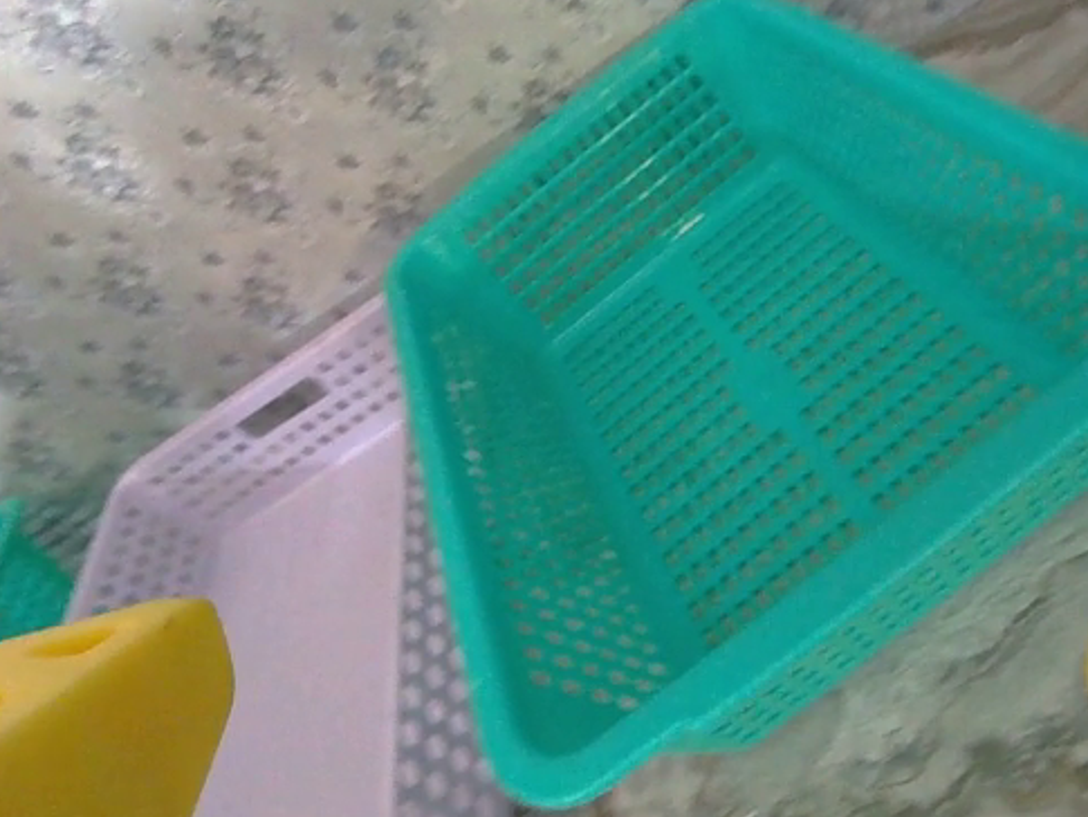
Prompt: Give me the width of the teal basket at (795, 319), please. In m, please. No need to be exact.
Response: 0.26 m

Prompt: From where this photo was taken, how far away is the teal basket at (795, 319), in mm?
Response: 444 mm

